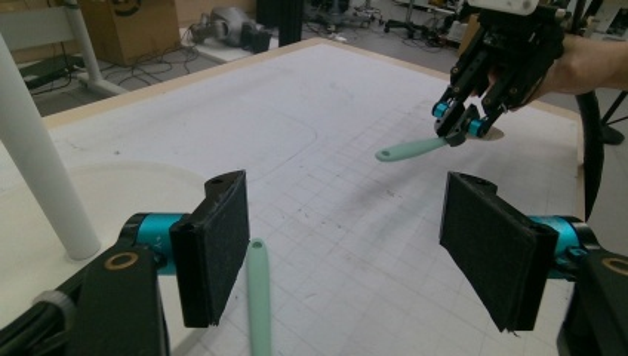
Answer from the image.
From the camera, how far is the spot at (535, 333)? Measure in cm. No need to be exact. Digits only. 22
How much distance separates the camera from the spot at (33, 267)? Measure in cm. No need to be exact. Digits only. 21
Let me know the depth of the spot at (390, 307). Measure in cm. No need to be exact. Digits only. 22
